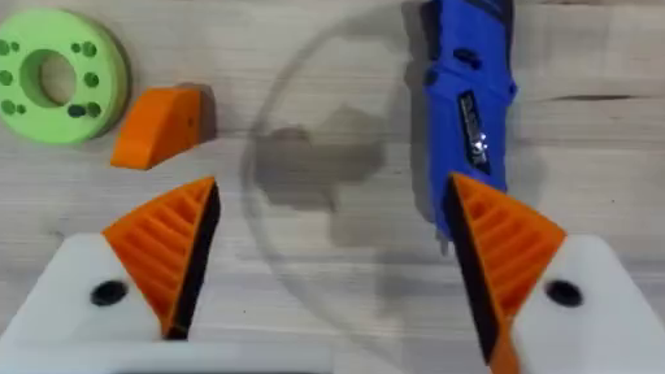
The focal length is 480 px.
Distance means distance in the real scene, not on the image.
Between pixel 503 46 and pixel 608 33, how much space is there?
0.085 meters

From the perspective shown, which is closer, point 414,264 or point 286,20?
point 286,20

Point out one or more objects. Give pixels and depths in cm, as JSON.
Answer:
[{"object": "screwdriver", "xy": [470, 83], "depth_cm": 27.5}]

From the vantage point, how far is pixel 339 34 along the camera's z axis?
1.017ft

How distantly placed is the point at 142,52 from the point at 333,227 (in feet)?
0.585

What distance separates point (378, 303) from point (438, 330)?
4.9cm

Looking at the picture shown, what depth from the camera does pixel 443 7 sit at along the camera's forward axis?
27.4 cm

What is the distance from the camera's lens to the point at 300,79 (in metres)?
0.318

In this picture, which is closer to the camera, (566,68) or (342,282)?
(566,68)

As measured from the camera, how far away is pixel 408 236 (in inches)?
13.44

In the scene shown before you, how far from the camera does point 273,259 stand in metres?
0.348

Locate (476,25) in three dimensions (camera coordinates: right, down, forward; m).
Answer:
(0.082, -0.093, 0.271)

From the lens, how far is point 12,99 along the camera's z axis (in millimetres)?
305

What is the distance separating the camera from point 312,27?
0.309m

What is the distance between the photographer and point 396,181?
13.07 inches

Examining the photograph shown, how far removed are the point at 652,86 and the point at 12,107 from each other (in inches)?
16.74

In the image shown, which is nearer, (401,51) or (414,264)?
(401,51)

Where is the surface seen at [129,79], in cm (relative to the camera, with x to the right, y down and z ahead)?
(-13.9, -7.4, 32.0)
